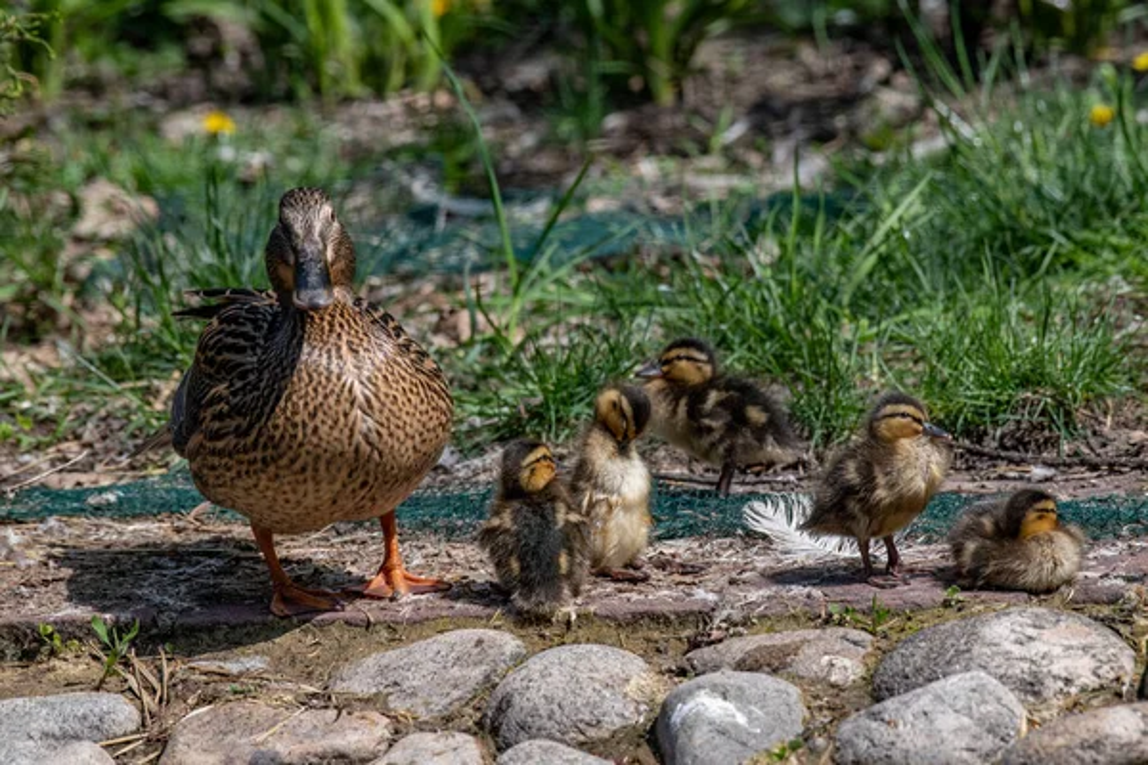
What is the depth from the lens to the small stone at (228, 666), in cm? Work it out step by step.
Edges: (189, 668), (269, 664)
True size parallel to the image plane ≈ 21.0 cm
Size in the image = √((269 − 189)² + (668 − 664)²) = 80 px
Focal length ≈ 3650 px
Distance from the camera = focal length × true size / size in the image = 3650 × 21.0 / 80 = 958.1 cm
